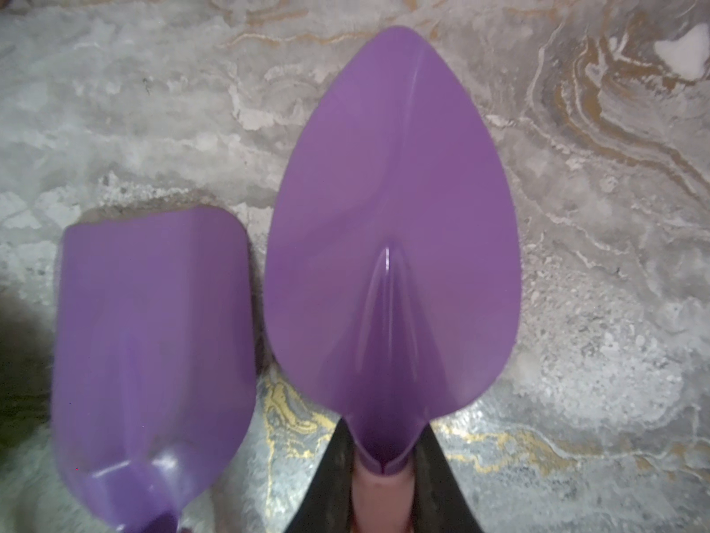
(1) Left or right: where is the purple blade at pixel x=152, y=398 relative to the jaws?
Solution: left
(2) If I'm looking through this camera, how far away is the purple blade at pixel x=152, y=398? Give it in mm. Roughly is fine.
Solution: 93
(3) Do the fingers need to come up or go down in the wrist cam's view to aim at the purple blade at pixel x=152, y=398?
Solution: up
